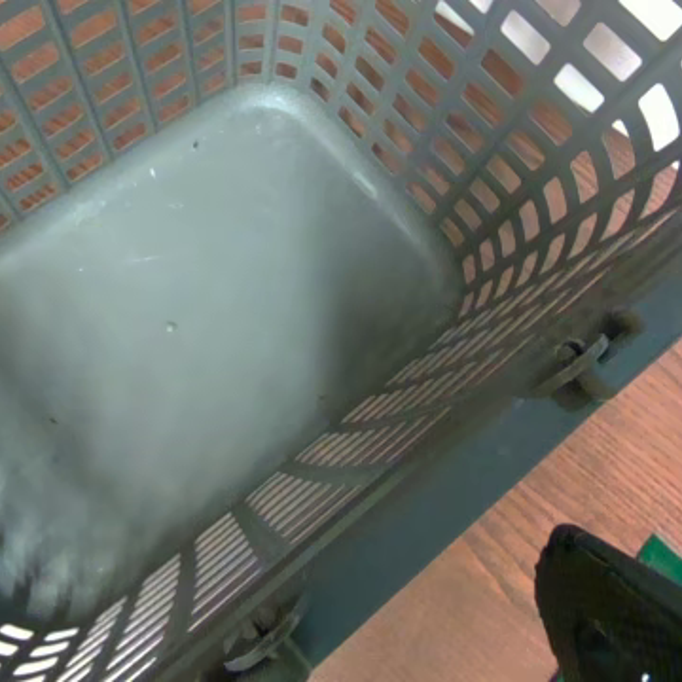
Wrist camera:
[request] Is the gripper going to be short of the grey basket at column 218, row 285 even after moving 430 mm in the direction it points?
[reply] no
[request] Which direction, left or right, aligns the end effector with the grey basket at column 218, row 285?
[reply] left
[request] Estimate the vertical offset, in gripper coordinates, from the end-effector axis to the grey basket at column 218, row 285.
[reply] 74 mm down
